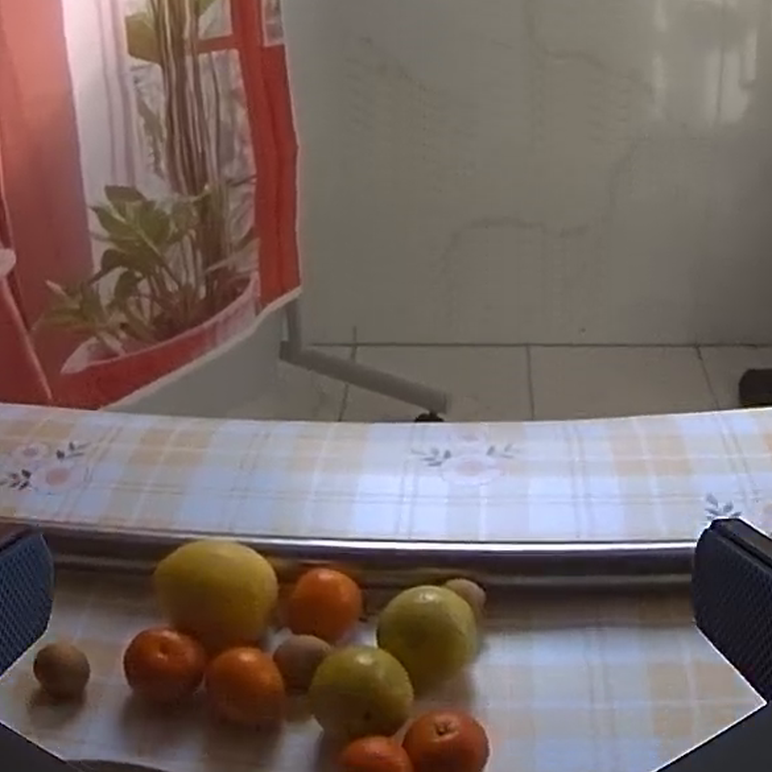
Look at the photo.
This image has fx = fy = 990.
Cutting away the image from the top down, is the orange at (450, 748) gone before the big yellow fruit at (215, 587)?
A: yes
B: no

B: no

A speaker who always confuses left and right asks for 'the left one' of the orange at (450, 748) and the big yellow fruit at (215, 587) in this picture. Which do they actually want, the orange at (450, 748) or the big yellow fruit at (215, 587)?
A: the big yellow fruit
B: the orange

B: the orange

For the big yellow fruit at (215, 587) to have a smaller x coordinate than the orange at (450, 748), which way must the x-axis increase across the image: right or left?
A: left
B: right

B: right

